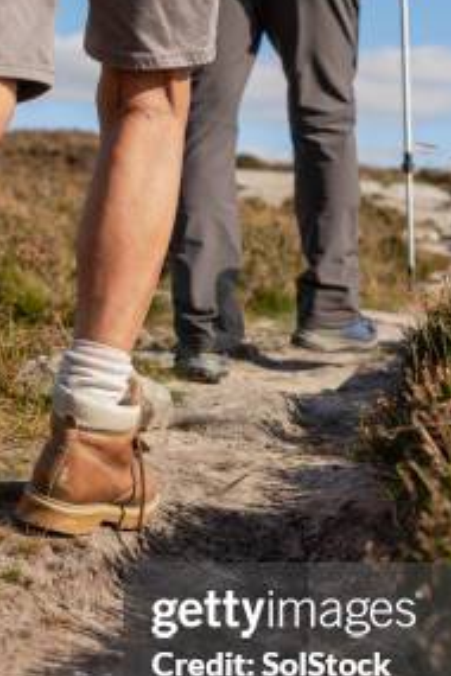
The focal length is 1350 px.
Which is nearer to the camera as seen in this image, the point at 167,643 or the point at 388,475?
the point at 167,643

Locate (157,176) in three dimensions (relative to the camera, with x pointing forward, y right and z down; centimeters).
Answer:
(336, -17, -40)

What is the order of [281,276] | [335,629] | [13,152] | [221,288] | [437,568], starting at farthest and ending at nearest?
[13,152]
[281,276]
[221,288]
[335,629]
[437,568]

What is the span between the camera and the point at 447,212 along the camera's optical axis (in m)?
18.6

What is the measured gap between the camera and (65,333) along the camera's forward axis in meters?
5.67

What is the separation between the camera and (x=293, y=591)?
131 inches

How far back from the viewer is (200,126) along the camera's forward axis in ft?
19.3

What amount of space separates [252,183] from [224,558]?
52.3 feet

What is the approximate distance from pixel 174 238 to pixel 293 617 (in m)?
3.02

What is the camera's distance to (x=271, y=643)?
308 centimetres

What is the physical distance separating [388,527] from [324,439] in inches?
54.3

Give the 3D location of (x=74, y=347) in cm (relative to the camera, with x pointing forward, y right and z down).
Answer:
(337, -38, 2)

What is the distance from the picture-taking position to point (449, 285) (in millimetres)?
5139

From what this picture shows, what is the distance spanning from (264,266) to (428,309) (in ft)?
15.9

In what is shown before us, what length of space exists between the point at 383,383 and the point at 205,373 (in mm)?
761

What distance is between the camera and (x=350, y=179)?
632 cm

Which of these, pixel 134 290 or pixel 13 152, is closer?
pixel 134 290

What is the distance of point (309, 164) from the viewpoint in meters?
6.22

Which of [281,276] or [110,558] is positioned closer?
[110,558]

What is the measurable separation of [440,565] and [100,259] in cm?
130

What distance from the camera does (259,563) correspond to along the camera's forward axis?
11.7 ft

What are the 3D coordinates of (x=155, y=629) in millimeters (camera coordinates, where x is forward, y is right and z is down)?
(3104, -163, 678)

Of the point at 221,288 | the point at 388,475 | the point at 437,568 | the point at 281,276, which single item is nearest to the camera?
the point at 437,568
